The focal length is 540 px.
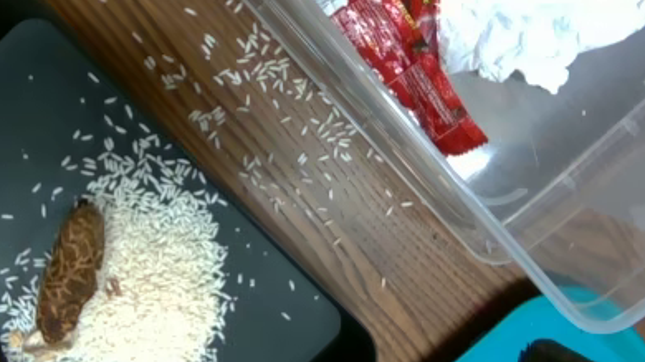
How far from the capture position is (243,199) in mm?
299

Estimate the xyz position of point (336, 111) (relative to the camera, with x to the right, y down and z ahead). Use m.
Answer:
(0.007, -0.039, 0.300)

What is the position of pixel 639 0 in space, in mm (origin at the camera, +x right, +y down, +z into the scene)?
(139, -80, 250)

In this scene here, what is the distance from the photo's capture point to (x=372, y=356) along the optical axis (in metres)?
0.291

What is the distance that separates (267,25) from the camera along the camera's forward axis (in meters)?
0.284

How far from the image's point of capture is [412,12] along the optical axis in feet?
0.841

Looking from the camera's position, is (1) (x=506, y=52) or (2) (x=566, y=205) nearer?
(1) (x=506, y=52)

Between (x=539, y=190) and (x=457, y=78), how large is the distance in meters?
0.084

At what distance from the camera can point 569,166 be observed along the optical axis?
1.074 ft

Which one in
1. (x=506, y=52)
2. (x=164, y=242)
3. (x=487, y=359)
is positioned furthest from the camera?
(x=487, y=359)

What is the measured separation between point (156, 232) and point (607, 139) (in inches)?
10.40

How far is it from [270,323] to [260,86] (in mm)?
136

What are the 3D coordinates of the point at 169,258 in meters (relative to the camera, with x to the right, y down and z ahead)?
(-0.086, 0.043, 0.294)

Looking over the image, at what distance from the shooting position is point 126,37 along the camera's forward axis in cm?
27.2

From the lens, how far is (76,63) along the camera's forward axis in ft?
0.876

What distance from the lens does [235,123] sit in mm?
291

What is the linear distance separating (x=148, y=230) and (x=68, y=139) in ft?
0.212

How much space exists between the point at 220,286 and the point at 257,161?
0.246ft

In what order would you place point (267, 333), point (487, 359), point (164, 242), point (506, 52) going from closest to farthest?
point (506, 52) < point (164, 242) < point (267, 333) < point (487, 359)

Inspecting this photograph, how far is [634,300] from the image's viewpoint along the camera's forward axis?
23.4 centimetres

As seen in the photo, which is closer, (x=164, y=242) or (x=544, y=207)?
(x=164, y=242)

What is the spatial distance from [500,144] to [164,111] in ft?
0.622
